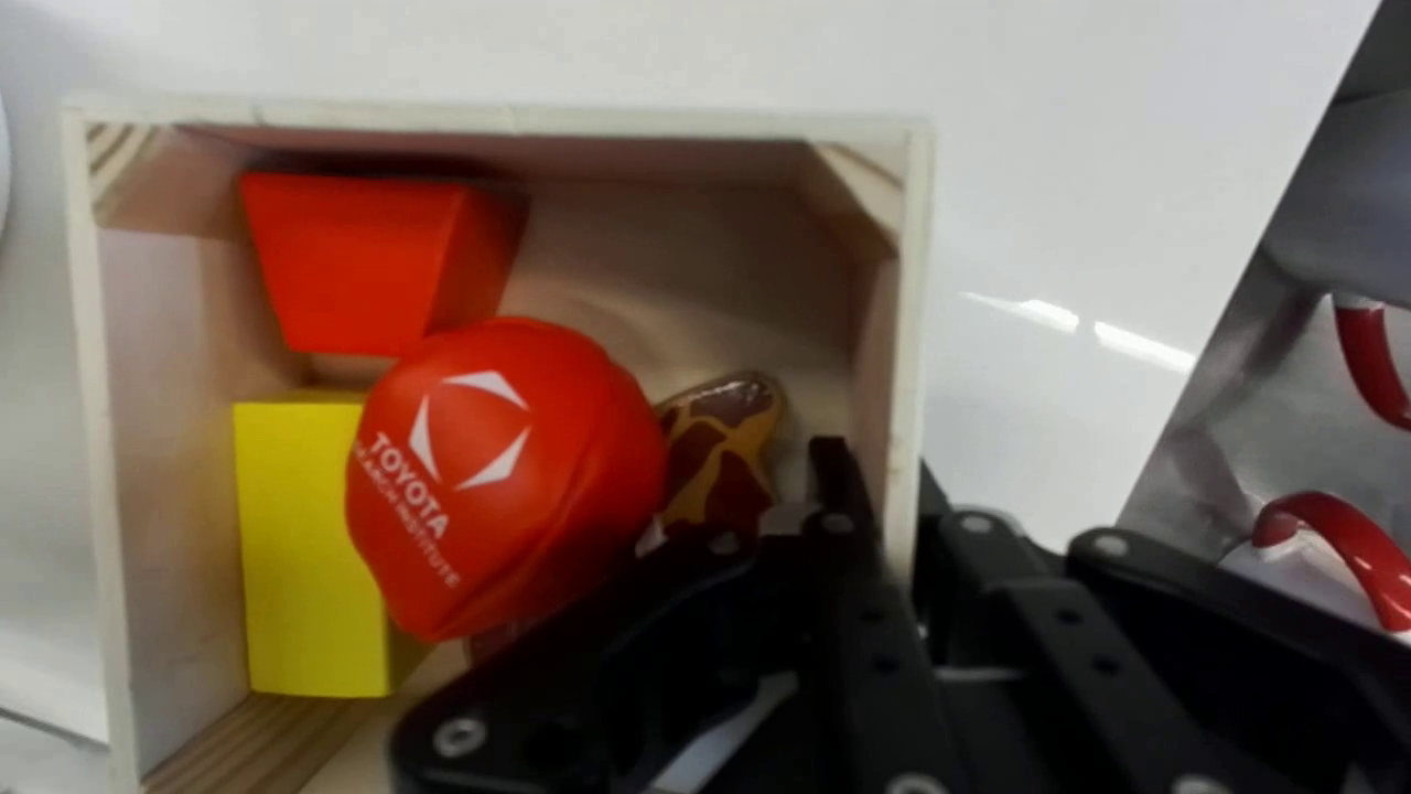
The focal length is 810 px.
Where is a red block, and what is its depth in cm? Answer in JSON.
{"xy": [384, 251], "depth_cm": 14.9}
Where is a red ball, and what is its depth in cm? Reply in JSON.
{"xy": [507, 461], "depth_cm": 13.7}
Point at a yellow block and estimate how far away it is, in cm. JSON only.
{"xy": [331, 652], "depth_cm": 16.5}
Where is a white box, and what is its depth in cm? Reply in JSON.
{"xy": [722, 249], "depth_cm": 17.5}
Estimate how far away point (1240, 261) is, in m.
0.17
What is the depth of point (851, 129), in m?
0.12
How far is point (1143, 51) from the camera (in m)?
0.16
